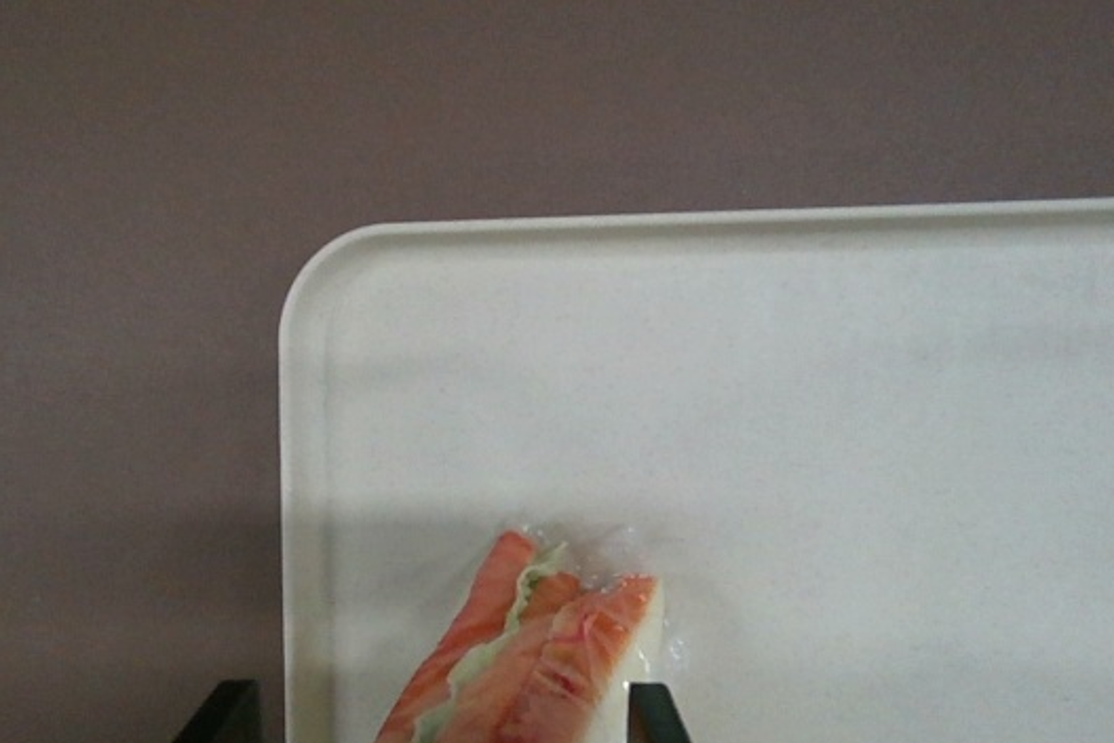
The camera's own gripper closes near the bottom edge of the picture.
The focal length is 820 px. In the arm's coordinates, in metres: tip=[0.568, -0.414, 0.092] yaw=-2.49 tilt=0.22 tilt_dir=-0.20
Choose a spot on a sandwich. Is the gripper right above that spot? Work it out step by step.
Sandwich: pixel (505, 741)
Where the gripper would land: (480, 663)
Gap right in the picture ≈ 0.009 m
Gap up in the picture ≈ -0.011 m
Picture right, in the arm's axes = (cos(yaw), sin(yaw)) = (cos(-2.49), sin(-2.49)) = (-0.795, -0.606)
Picture up, in the arm's axes = (-sin(yaw), cos(yaw)) = (0.606, -0.795)
Move = gap right × picture right + gap up × picture up = 0.009 × (-0.795, -0.606) + (-0.011) × (0.606, -0.795) = (-0.014, 0.003) m
Target = tip + move = (0.568, -0.414) + (-0.014, 0.003) = (0.554, -0.411) m
Length of the move = √((-0.014)² + 0.003²) = 0.014 m
Lined up (within 0.02 m)? 0.014 < 0.02, so yes
